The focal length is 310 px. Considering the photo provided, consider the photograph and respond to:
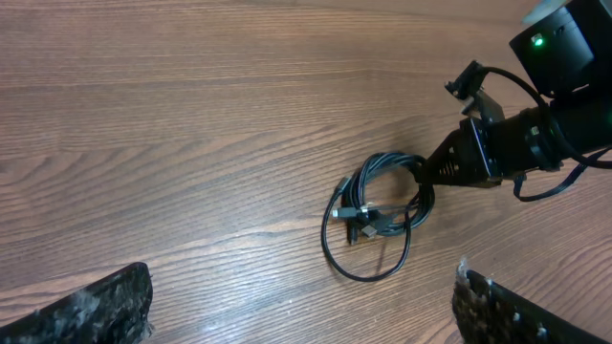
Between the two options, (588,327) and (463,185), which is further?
(588,327)

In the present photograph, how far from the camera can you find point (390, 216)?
1.267 ft

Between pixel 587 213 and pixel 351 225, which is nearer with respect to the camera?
pixel 351 225

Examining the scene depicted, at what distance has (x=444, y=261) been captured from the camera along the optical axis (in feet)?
1.32

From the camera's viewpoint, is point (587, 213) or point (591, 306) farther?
point (587, 213)

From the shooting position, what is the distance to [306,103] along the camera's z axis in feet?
1.48

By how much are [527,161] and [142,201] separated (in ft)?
1.26

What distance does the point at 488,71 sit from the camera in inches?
13.17

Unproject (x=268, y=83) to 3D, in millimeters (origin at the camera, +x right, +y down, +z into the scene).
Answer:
(-55, -127, 444)

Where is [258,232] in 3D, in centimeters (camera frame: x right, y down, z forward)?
(-5.3, 6.6, 34.1)

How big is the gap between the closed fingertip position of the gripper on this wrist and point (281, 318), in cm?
24.3

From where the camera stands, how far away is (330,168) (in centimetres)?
41.1

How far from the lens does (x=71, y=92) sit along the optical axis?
1.129 ft

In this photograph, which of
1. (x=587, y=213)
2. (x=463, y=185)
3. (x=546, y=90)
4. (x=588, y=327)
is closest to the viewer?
(x=546, y=90)

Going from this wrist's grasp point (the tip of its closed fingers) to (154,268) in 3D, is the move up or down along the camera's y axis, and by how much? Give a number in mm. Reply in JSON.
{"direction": "down", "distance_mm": 57}

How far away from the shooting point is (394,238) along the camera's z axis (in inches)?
15.53

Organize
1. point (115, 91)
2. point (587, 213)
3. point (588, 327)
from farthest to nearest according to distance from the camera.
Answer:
point (587, 213) > point (588, 327) > point (115, 91)

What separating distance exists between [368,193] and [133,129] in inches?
11.61

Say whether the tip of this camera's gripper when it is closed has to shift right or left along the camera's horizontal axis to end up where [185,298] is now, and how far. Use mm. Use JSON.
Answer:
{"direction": "left", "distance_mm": 113}

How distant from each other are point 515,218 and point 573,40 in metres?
0.32

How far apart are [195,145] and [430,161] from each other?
0.28m

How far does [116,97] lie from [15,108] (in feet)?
0.30

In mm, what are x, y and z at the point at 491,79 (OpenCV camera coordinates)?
(389, -197, 652)

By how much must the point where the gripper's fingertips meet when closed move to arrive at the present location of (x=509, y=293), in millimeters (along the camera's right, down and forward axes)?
(50, -4, -21)

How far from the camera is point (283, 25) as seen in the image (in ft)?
1.68

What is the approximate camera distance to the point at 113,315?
77 millimetres

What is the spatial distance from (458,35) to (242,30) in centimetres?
49.7
